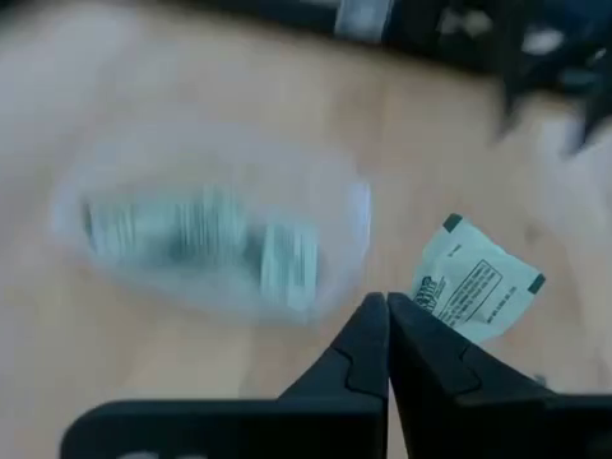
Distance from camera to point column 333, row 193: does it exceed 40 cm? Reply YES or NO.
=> NO.
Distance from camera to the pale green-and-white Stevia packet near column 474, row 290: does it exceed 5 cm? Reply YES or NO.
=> YES.
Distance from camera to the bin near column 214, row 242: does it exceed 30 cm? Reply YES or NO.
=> NO.
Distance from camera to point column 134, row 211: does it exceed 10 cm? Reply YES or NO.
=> YES.
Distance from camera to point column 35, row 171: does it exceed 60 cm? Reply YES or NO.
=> NO.
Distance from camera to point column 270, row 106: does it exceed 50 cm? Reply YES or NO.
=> NO.
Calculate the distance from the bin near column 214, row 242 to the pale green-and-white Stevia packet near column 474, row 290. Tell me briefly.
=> approx 15.5 cm
